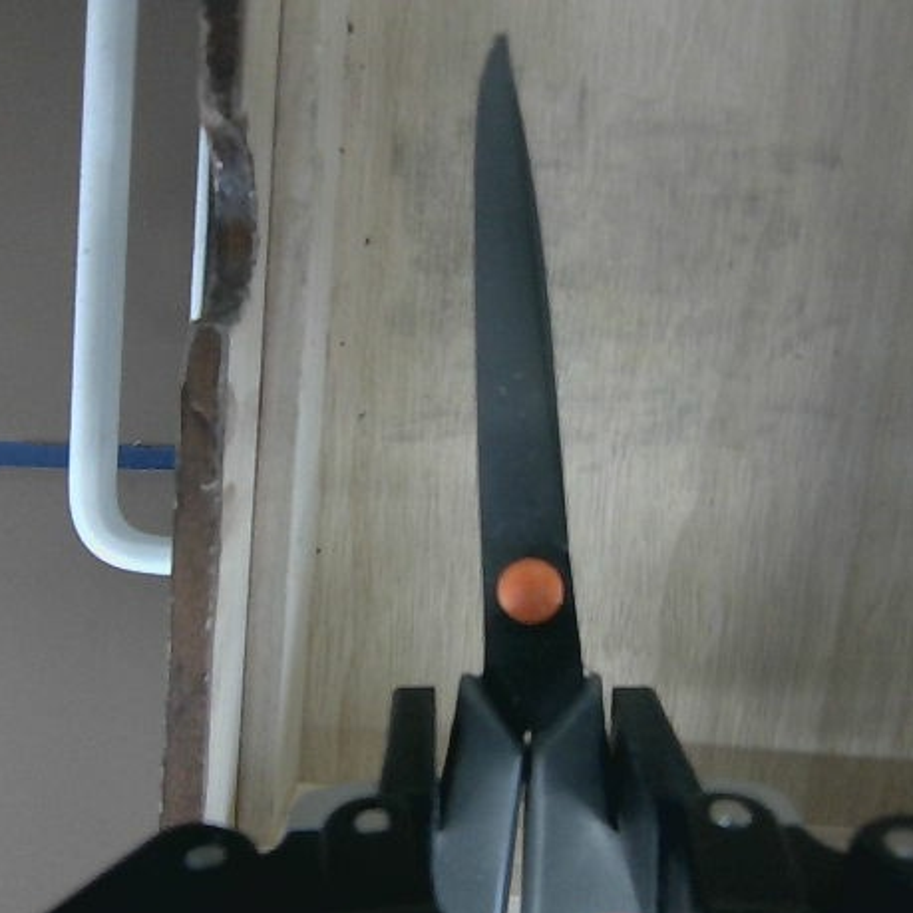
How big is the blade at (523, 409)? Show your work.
Physical span ≈ 10.6 cm
Endpoints: (512, 70), (535, 726)
Apparent span = √((535 - 512)² + (726 - 70)²) = 656 px
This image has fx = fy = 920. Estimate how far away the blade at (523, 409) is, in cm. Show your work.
Distance from the camera = focal length · physical span / apparent span = 920 · 10.6 / 656 = 14.9 cm
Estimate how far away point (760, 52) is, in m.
0.240
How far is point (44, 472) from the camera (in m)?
0.362
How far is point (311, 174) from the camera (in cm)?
21.3
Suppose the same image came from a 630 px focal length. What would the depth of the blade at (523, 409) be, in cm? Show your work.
Distance from the camera = focal length · physical span / apparent span = 630 · 10.6 / 656 = 10.2 cm
